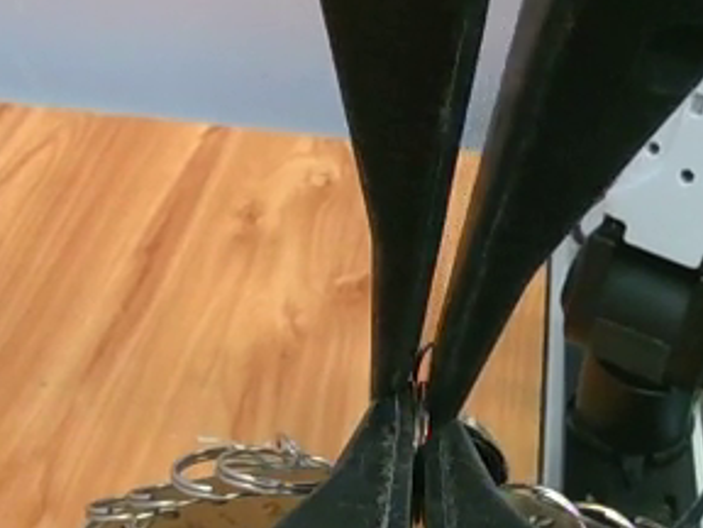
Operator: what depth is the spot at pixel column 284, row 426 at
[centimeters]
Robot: 52.5 centimeters.
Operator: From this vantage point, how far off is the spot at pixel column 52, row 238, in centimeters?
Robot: 64.2 centimeters.
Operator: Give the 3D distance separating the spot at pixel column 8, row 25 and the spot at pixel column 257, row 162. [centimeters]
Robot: Roughly 24.8 centimeters.
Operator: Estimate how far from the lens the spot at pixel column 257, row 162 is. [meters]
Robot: I'd estimate 0.706 meters.
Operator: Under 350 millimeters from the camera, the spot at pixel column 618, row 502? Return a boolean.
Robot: False
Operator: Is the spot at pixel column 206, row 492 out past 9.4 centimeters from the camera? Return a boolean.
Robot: True
